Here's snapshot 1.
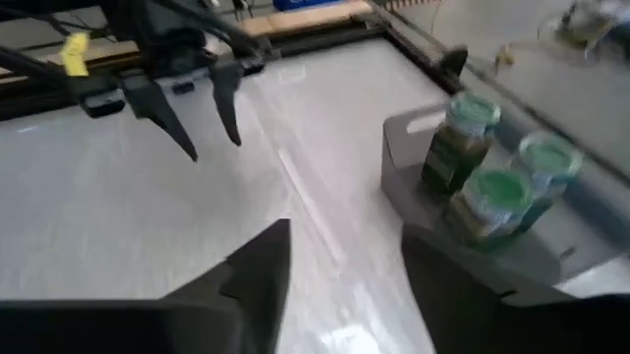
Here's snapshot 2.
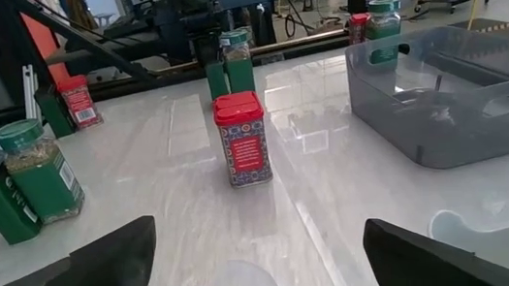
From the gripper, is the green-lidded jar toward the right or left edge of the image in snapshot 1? right
